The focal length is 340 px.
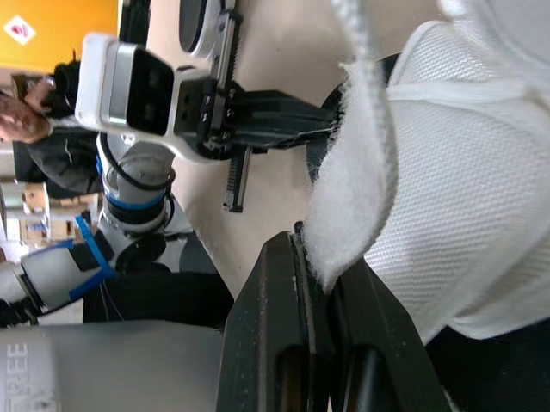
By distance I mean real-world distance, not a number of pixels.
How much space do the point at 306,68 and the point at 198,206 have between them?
215 mm

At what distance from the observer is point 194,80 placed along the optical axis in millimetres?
199

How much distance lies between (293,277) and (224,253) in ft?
0.903

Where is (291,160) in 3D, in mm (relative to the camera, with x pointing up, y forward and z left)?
(31, 232, -11)

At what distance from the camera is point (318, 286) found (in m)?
0.067

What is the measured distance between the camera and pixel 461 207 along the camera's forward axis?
0.393ft

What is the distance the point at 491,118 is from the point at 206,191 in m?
0.283

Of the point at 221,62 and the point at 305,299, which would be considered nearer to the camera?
the point at 305,299

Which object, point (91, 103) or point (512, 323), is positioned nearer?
point (512, 323)

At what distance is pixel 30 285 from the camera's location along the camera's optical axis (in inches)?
13.84

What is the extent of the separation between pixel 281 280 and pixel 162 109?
159 millimetres

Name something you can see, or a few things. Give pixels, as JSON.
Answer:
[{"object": "strap", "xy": [353, 190]}]

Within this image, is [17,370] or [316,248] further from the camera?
[17,370]

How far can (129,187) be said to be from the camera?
1.020ft

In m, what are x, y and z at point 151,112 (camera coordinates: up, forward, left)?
(0.051, 0.185, 0.067)

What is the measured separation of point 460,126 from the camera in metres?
0.127

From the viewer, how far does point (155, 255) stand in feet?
1.308

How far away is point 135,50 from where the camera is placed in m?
0.165
